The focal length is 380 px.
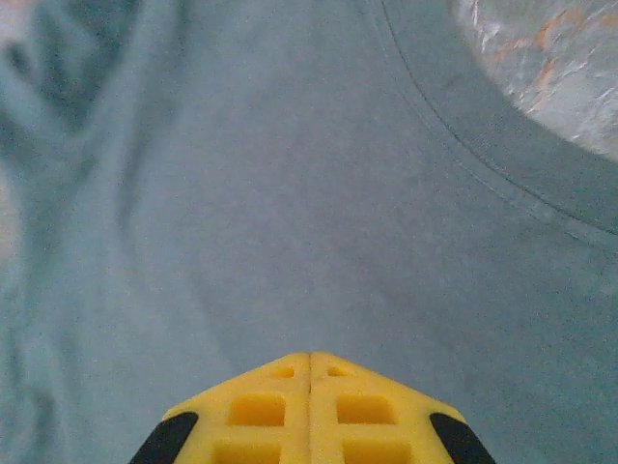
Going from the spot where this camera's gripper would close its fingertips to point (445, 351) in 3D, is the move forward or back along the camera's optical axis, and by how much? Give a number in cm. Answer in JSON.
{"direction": "forward", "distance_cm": 7.9}

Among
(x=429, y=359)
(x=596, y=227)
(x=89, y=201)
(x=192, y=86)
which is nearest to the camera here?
(x=596, y=227)

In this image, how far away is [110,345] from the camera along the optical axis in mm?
280

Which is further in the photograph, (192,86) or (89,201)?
(89,201)

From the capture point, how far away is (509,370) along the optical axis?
0.527 feet

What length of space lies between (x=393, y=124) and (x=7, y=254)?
361mm

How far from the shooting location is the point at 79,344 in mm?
297

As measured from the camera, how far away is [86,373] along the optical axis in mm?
295

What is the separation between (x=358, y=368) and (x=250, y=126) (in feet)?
0.54

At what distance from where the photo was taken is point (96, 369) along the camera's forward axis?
0.951 feet

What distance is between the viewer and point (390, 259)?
18.1 centimetres

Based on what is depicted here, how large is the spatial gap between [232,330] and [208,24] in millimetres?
182

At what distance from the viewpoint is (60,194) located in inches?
11.67

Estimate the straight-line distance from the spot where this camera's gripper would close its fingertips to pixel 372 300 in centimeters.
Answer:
9.7

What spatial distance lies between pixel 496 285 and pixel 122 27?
0.28 meters

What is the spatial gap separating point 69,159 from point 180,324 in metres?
0.16

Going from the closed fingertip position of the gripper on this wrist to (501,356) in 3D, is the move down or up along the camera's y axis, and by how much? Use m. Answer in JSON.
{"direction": "down", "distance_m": 0.020}

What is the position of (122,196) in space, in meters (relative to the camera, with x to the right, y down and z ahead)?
(-0.134, -0.023, 0.264)

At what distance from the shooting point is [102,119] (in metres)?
0.27

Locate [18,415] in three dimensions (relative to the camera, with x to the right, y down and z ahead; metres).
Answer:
(-0.271, 0.172, 0.346)

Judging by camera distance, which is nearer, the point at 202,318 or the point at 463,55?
the point at 463,55

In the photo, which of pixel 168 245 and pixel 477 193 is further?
pixel 168 245

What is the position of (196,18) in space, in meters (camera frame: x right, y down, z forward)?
(-0.070, -0.126, 0.224)

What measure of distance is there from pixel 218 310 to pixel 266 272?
0.04m

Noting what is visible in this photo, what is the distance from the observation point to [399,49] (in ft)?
0.57

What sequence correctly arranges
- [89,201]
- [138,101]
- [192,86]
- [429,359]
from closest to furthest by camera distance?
[429,359] → [192,86] → [138,101] → [89,201]

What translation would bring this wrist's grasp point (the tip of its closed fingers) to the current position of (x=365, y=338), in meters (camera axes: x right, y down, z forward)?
(0.026, 0.020, 0.096)
